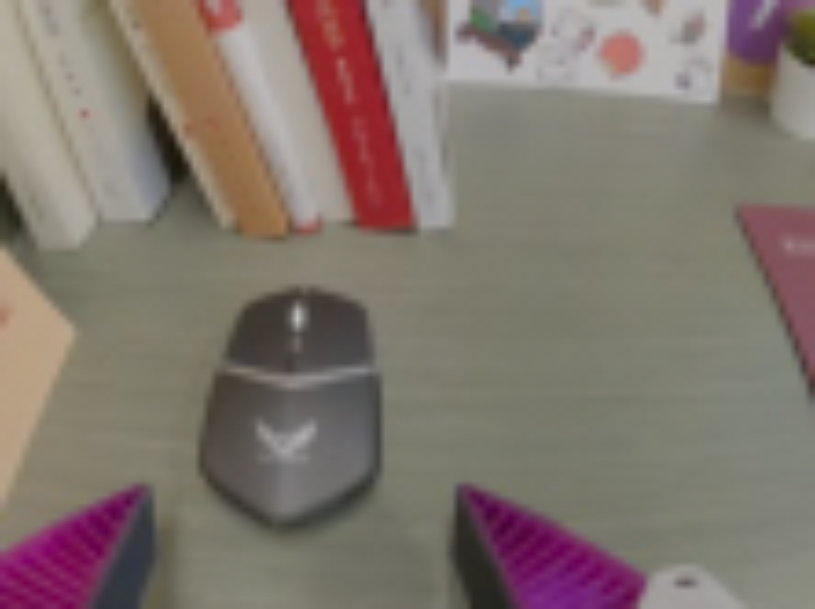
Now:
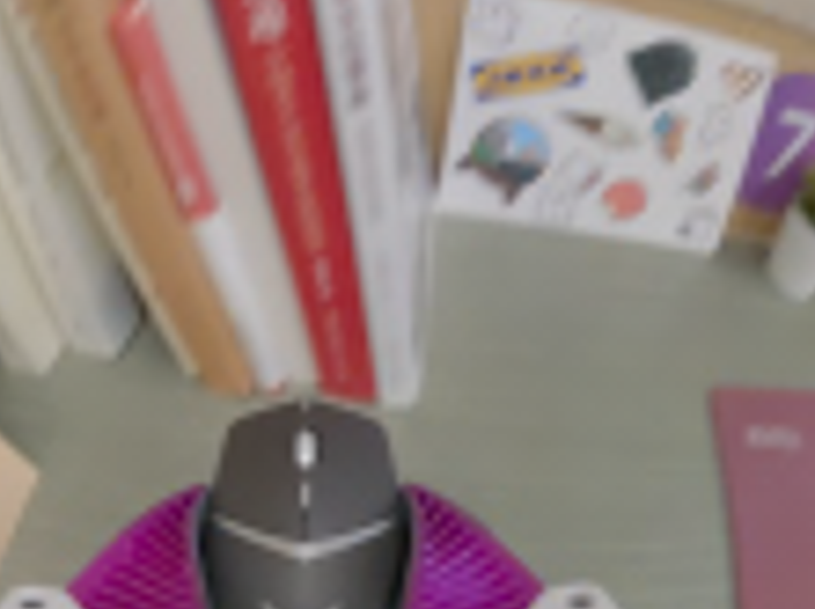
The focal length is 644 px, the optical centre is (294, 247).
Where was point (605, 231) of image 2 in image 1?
[608, 87]
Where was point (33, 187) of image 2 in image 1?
[65, 36]
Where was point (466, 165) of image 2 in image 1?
[467, 32]
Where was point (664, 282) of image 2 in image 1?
[673, 126]
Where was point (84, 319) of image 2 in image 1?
[117, 180]
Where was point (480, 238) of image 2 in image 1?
[492, 103]
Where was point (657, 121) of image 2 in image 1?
out of view
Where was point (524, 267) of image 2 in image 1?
[537, 120]
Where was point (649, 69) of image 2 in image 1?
out of view
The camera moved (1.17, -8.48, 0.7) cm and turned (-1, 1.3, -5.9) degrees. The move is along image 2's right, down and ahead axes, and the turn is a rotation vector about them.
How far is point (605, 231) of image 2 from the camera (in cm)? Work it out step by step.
Same point in image 1: (608, 87)
Lens distortion: too large to triangulate
Estimated depth ≈ 40.3 cm
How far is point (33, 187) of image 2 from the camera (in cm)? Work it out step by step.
Same point in image 1: (65, 36)
Lens distortion: too large to triangulate
Estimated depth ≈ 25.6 cm
